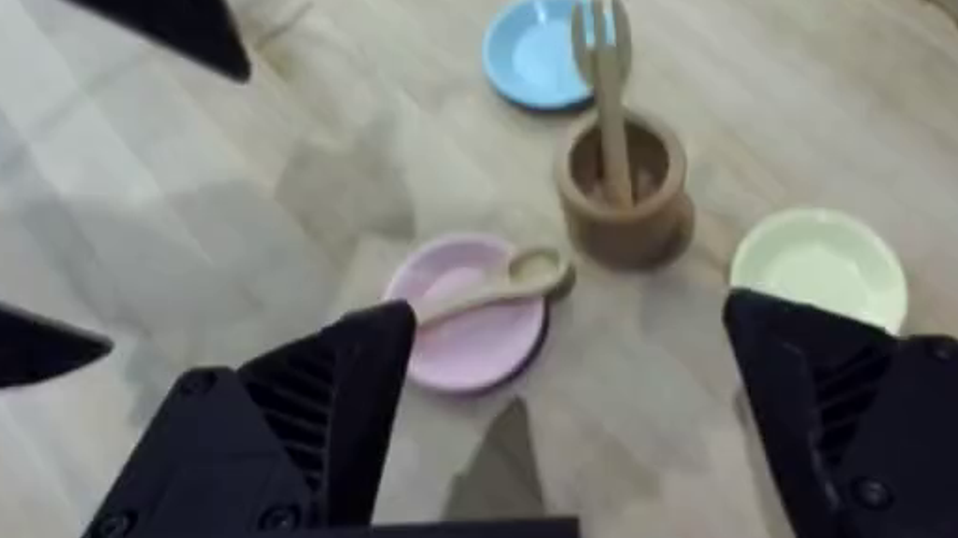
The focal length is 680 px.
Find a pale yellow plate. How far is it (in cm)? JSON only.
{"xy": [818, 269], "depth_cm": 32.6}
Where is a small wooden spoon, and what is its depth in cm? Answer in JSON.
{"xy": [486, 288], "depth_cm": 32.6}
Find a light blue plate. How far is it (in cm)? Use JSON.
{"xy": [533, 51], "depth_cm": 39.0}
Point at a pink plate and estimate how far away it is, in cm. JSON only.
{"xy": [454, 335], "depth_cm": 32.8}
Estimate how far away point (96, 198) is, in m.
0.382
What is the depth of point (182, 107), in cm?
40.1
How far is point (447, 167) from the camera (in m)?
0.370
